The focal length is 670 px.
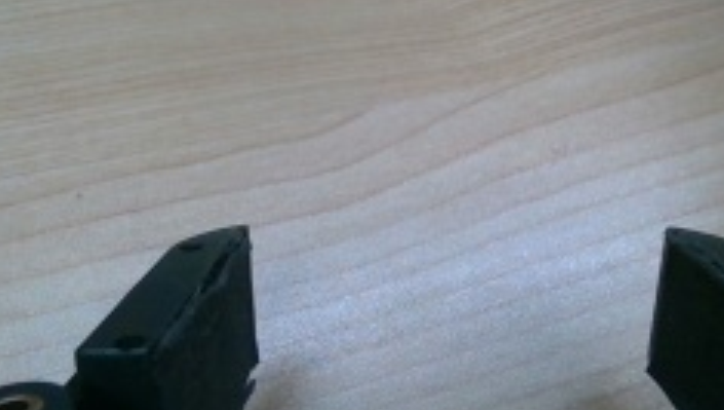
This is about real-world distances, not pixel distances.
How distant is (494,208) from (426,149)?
1.9cm

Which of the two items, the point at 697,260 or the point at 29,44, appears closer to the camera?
the point at 697,260

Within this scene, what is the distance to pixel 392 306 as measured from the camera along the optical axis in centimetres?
11.9

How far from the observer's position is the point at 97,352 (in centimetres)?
6.6

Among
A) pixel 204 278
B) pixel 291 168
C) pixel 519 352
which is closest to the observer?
pixel 204 278

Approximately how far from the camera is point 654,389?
0.358 feet

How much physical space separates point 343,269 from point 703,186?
0.074m

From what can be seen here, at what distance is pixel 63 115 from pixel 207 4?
1.69 inches

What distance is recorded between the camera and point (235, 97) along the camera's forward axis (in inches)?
5.79

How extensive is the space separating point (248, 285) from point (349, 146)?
54 mm

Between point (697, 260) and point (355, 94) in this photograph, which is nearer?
point (697, 260)

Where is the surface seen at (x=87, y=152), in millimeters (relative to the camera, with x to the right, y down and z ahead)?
(-56, -11, 140)

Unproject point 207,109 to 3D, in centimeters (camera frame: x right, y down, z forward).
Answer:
(-3.3, -2.0, 14.5)

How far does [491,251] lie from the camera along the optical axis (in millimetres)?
125

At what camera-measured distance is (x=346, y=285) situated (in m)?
0.122

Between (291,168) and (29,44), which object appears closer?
(291,168)

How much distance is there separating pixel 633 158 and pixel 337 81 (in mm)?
65

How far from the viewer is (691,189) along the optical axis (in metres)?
0.131

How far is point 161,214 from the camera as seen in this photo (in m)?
0.131

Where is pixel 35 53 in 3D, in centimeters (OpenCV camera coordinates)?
(-7.3, -3.4, 15.5)

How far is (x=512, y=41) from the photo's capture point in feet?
0.506

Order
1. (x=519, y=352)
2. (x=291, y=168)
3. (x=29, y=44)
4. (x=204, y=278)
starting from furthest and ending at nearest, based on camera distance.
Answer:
(x=29, y=44), (x=291, y=168), (x=519, y=352), (x=204, y=278)

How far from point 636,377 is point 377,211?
56 millimetres
